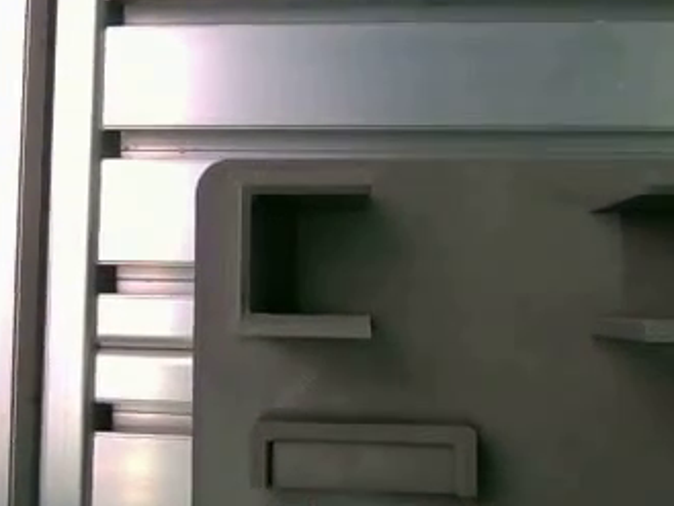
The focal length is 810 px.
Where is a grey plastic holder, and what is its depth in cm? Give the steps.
Location: (349, 457)
Edge pixels: (252, 453), (475, 462)
Span in the image = √((475 - 252)² + (462 - 453)²) = 223 px
Actual span ≈ 5.7 cm
Distance from the camera = focal length × actual span / span in the image = 810 × 5.7 / 223 = 20.7 cm
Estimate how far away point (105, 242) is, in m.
0.236
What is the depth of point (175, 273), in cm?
23.5
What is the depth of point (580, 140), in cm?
22.6
